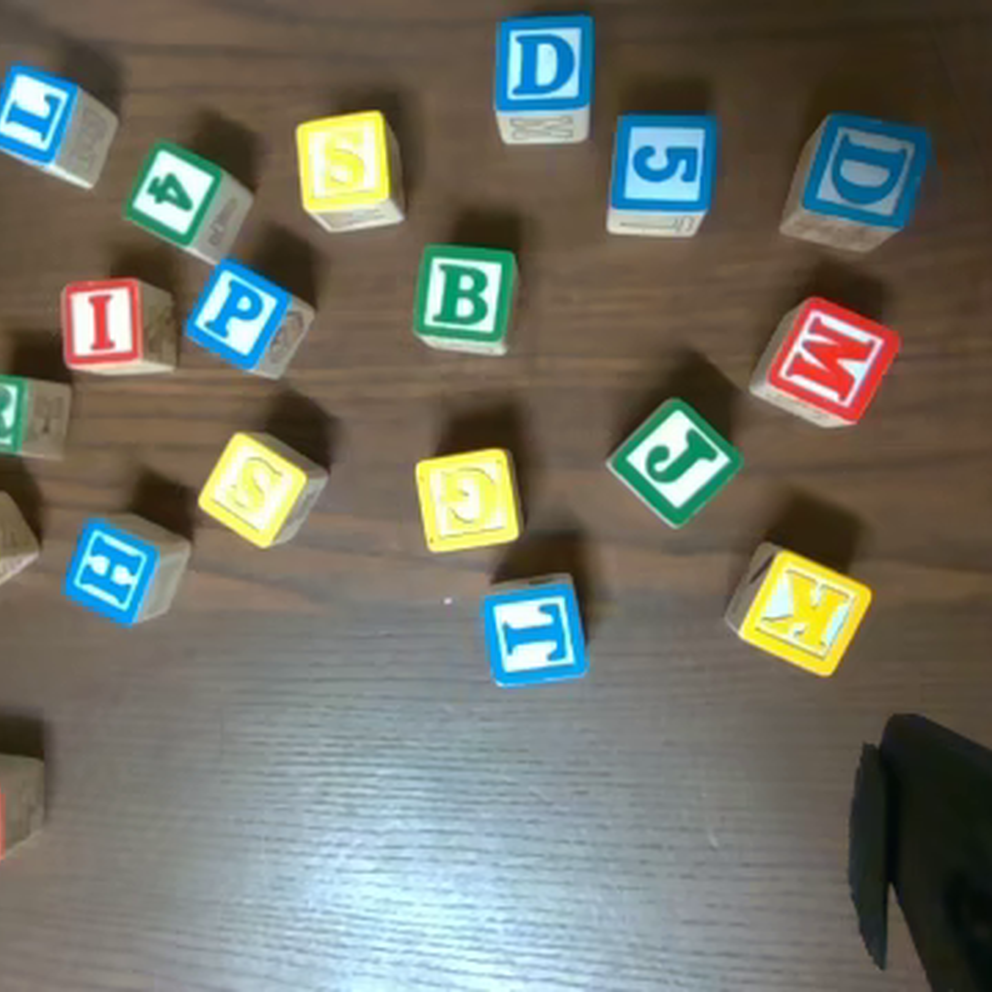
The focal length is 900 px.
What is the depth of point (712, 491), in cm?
27.6
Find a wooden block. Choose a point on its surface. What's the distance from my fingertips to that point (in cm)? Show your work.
Where the fingertips would meet: pixel (386, 820), depth: about 9.5 cm
Wooden block: pixel (797, 604), depth: about 27.2 cm
Forward = object depth - fingertip depth = 27.2 - 9.5 = 17.7 cm
Right of the fingertips: about 12.5 cm
Down from the fingertips: about 0.0 cm
Straight-line distance = sqrt(forward^2 + right^2 + down^2) = sqrt(17.7^2 + 12.5^2 + 0.0^2) = 21.7 cm
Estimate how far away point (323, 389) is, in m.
0.331
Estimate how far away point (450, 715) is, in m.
0.326
